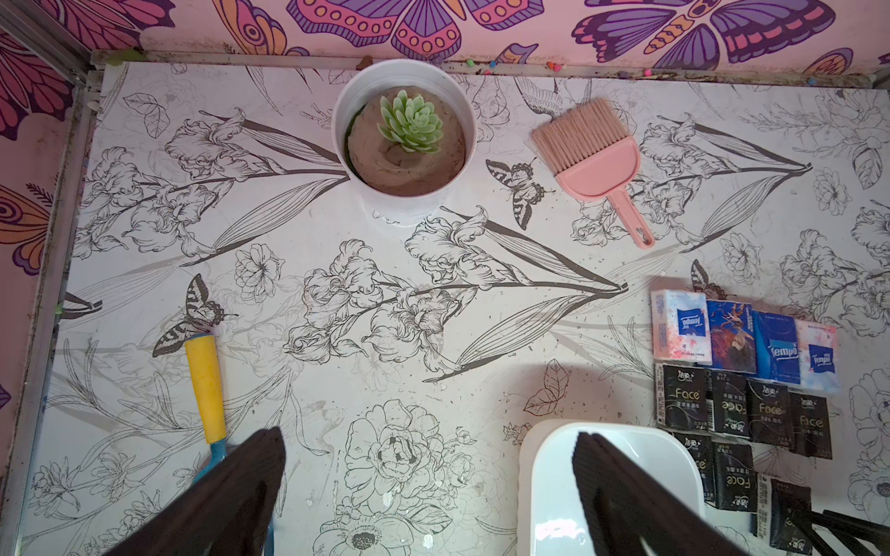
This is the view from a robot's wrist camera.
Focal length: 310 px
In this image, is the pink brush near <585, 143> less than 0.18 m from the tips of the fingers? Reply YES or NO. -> NO.
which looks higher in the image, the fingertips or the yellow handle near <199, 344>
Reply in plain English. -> The yellow handle near <199, 344> is higher in the image.
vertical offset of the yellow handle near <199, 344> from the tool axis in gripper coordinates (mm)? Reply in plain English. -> The up/down move of the end effector in its own frame that lines it up with the yellow handle near <199, 344> is 118 mm down.
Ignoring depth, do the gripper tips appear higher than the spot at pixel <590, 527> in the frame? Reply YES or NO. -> YES.
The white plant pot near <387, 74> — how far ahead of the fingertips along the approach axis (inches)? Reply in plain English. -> The axial distance from the jaws to the white plant pot near <387, 74> is 11.1 in.
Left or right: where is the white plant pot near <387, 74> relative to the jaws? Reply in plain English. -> Relative to the gripper, the white plant pot near <387, 74> is on the left.
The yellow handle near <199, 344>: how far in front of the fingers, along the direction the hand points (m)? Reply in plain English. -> Along the gripper's pointing direction, the yellow handle near <199, 344> lies ahead of the fingertips by 0.192 m.
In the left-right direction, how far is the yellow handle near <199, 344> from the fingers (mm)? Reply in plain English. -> The TCP must translate sideways to align with the yellow handle near <199, 344>, by 239 mm left.
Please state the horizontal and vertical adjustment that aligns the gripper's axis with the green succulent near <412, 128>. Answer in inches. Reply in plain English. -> To center the green succulent near <412, 128> on the tool axis, the gripper moves 0.7 in left and 2.8 in up.
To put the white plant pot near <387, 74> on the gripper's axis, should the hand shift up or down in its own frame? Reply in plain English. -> For pointing at the white plant pot near <387, 74>, the required vertical shift in the gripper's own frame is up.
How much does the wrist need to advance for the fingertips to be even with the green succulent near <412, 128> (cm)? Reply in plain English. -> Ignoring sideways offset, the green succulent near <412, 128> is ahead of the fingertips along the gripper's axis by 23.1 cm.
